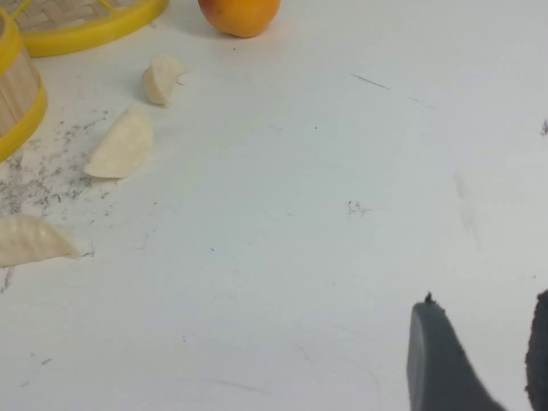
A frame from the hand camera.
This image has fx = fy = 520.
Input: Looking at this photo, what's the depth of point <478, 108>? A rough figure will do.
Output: 38 centimeters.
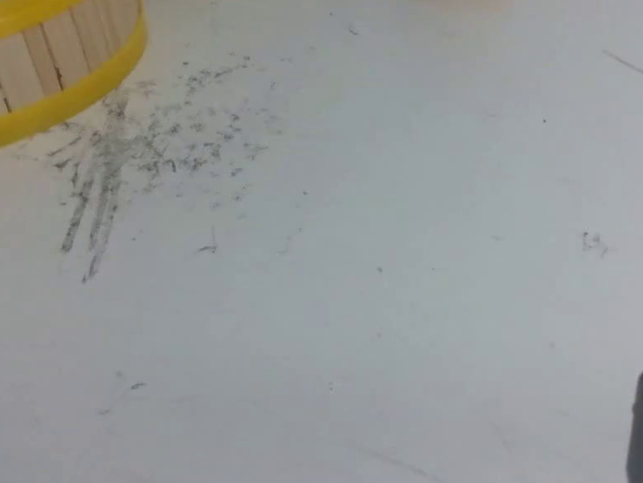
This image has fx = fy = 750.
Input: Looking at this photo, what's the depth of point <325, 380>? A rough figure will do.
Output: 26 centimeters.
